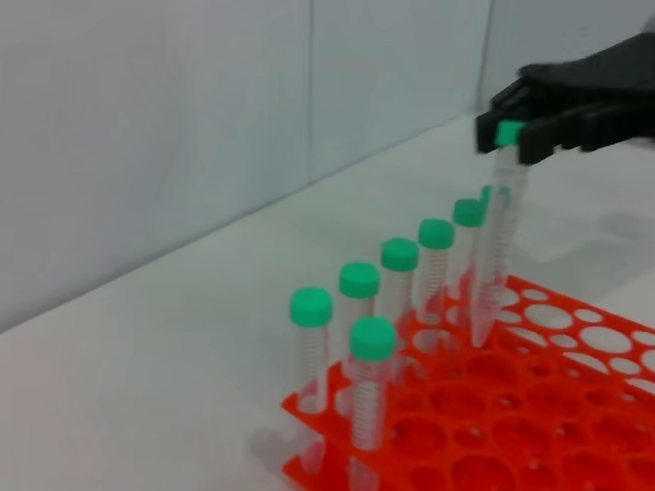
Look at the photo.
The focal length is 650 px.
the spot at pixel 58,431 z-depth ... 39.1 cm
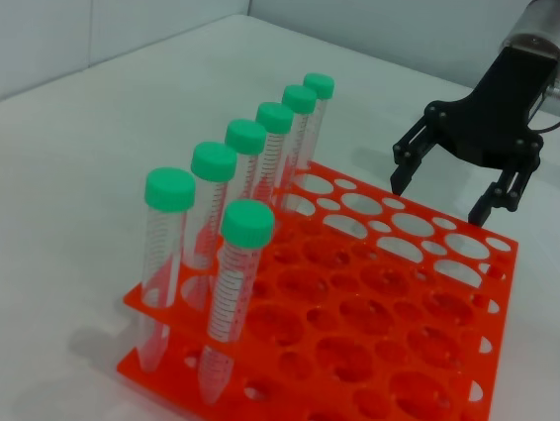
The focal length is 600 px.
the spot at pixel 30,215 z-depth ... 40.1 cm
